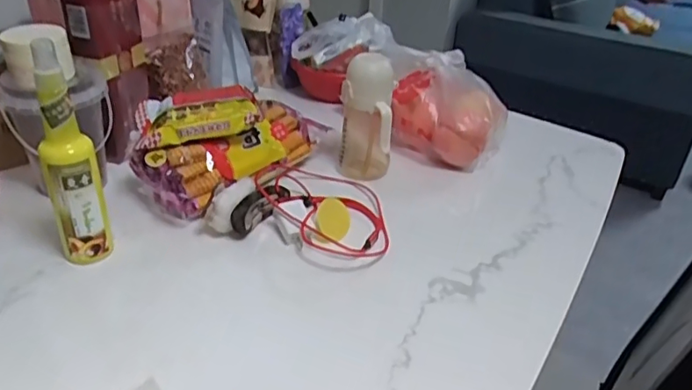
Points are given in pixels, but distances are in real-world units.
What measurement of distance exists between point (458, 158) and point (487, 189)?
7.4 cm

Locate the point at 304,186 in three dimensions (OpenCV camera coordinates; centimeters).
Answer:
(-5.7, -1.1, 76.6)

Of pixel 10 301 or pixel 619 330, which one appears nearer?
pixel 10 301

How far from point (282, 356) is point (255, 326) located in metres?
0.044

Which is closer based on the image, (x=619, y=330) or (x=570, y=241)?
(x=570, y=241)

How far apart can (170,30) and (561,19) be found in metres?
1.874

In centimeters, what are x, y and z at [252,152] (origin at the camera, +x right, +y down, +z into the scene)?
(-12.5, -5.7, 74.9)

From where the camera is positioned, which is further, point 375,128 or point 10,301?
point 375,128

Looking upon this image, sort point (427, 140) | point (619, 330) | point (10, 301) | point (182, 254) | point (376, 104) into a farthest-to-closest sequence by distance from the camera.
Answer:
point (619, 330) → point (427, 140) → point (376, 104) → point (182, 254) → point (10, 301)

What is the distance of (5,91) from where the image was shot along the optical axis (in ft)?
2.132

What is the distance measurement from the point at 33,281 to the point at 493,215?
0.633m

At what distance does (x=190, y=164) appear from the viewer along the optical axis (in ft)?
2.308

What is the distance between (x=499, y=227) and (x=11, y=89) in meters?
0.693

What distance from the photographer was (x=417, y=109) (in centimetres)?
83.8

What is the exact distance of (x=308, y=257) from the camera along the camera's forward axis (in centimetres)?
64.9

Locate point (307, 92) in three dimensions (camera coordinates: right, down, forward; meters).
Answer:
(-0.074, -0.198, 1.081)

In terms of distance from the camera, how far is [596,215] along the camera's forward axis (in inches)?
29.71

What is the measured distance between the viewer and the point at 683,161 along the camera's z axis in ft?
7.163

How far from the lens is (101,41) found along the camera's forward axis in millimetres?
730

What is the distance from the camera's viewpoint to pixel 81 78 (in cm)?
70.6

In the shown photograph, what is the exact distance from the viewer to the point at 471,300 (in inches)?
24.04

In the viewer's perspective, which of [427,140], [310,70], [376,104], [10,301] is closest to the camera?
[10,301]

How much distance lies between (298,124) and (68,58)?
30.9cm
